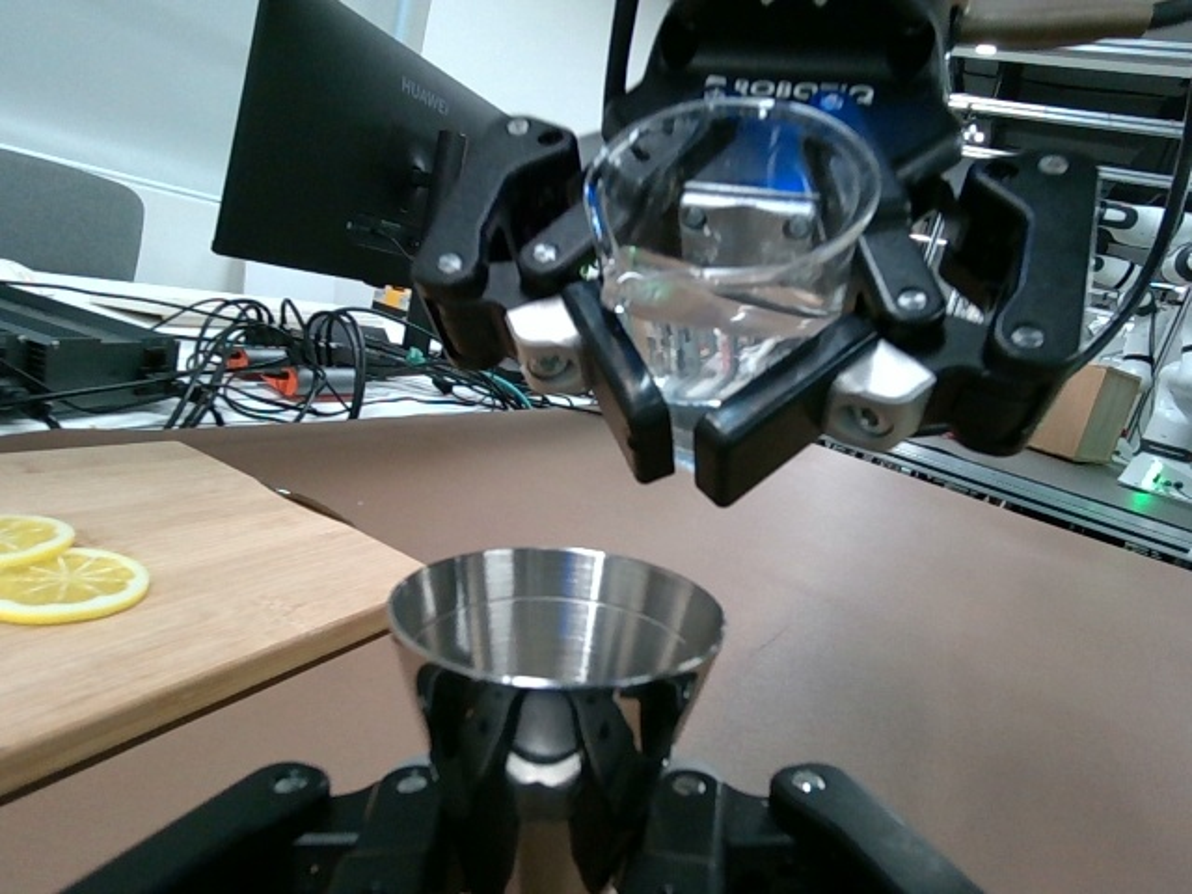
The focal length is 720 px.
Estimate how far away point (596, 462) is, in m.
0.772
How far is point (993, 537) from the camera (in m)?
0.929
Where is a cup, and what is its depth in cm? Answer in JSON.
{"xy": [731, 205], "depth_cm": 16.6}
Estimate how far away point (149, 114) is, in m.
2.003
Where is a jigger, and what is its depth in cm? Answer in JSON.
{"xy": [555, 665], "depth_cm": 11.8}
